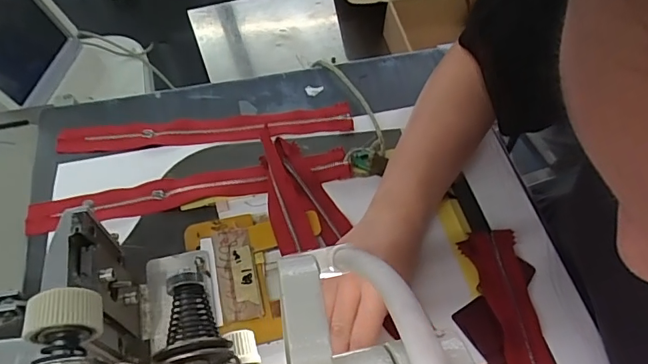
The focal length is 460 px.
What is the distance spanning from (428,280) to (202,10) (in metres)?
0.838

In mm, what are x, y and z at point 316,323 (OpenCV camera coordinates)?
(-2, 35, 114)

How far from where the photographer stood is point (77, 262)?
292mm

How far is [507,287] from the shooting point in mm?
399

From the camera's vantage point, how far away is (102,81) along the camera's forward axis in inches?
26.58

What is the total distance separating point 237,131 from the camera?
18.67 inches

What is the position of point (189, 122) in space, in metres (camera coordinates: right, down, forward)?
(-0.139, -0.061, 0.473)

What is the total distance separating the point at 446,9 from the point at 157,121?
655 millimetres

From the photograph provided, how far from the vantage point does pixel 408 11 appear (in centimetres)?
88.0

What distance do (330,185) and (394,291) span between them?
318 millimetres

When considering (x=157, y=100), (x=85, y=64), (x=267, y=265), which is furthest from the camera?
(x=85, y=64)

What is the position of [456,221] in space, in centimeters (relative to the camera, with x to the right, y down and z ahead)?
(12.2, 3.6, 42.4)

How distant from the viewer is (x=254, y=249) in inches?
15.64

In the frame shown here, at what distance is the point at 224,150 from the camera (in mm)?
465

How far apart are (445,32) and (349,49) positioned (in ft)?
0.648

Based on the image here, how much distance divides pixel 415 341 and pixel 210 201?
0.340 metres

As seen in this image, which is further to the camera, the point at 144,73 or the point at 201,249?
the point at 144,73

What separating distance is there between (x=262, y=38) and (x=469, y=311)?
2.297ft

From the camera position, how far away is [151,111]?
48.6 centimetres

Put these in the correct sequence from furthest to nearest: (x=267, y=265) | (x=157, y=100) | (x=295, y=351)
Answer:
(x=157, y=100), (x=267, y=265), (x=295, y=351)

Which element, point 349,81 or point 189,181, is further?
point 349,81

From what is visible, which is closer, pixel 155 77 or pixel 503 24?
pixel 155 77

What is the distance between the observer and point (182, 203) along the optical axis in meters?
0.423
